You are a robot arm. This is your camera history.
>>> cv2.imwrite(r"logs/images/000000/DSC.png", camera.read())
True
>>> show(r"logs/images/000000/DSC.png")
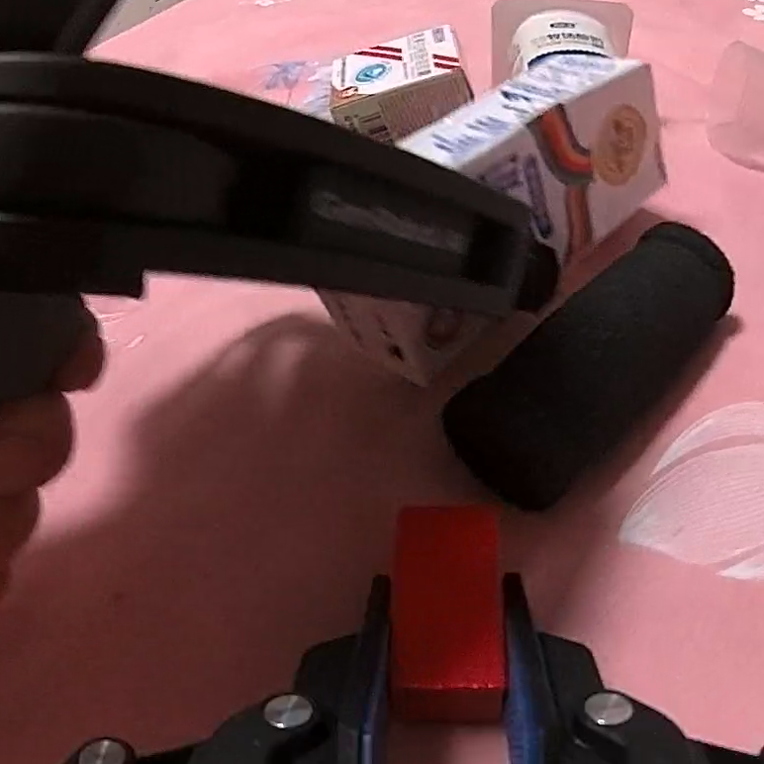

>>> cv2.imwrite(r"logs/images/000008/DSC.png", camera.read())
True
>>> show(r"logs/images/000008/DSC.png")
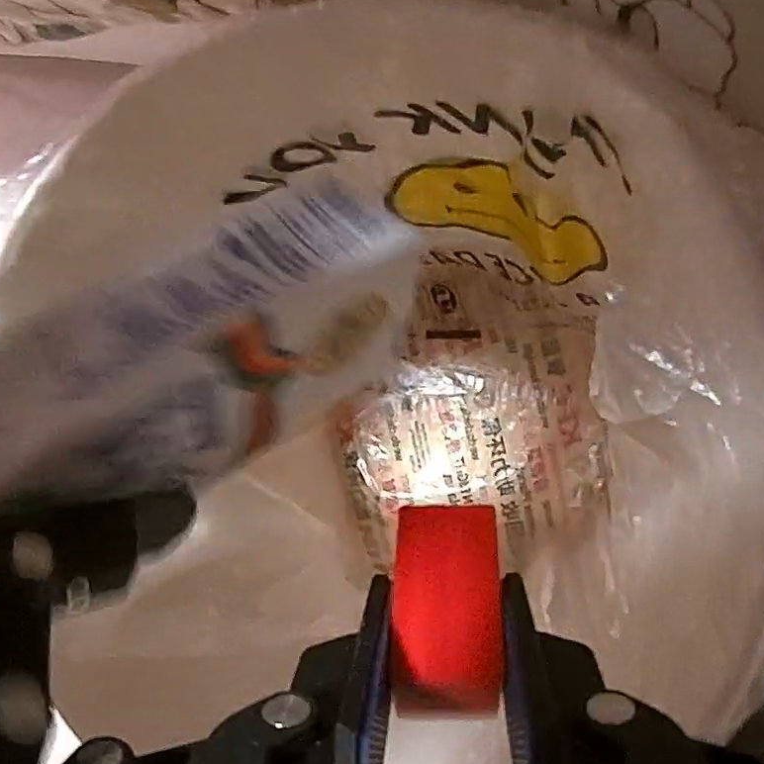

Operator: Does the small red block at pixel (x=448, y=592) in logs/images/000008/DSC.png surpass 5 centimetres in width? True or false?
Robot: false
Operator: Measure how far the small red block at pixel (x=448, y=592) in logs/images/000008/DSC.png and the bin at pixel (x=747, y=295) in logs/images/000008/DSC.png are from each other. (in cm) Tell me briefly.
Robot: Roughly 8.4 centimetres in a straight line.
